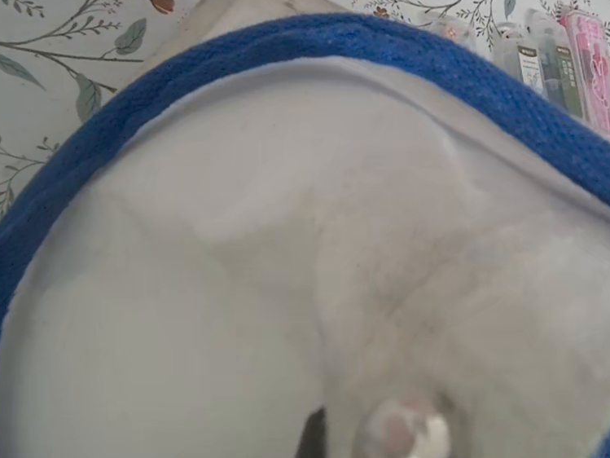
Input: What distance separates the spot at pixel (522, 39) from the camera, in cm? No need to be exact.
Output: 48 centimeters.
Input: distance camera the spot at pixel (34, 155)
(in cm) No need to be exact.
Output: 33 centimeters.
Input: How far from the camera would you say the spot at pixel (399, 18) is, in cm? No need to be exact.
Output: 44 centimeters.
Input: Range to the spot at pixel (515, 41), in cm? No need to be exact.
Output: 48 centimeters.
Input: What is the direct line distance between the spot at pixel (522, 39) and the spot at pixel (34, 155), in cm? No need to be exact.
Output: 41 centimeters.
